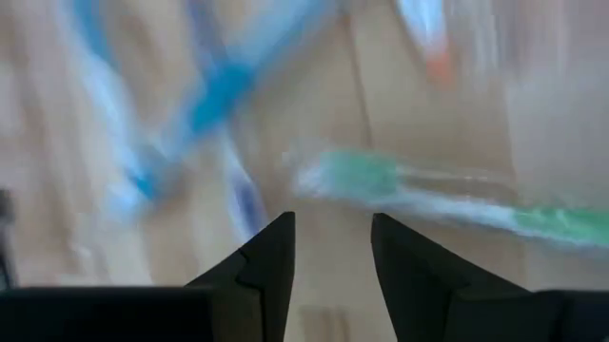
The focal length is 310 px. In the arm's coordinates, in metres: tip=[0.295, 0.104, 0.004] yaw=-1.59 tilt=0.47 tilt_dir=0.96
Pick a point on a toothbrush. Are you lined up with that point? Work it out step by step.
Toothbrush: at (358, 177)
Where the gripper would land: (346, 214)
Offset right in the image ≈ 0.005 m
Offset up in the image ≈ 0.015 m
Image right, in the arm's axes = (cos(yaw), sin(yaw)) = (cos(-1.59), sin(-1.59)) = (-0.019, -1.000)
Image up, in the arm's axes = (-sin(yaw), cos(yaw)) = (1.000, -0.019)
Move = offset right · image right + offset up · image up = 0.005 · (-0.019, -1.000) + 0.015 · (1.000, -0.019) = (0.015, -0.005) m
Goal = tip + move = (0.295, 0.104) + (0.015, -0.005) = (0.310, 0.099) m
Distance to move = √(0.015² + (-0.005)²) = 0.016 m
Lined up (within 0.02 m)? 0.016 < 0.02, so yes
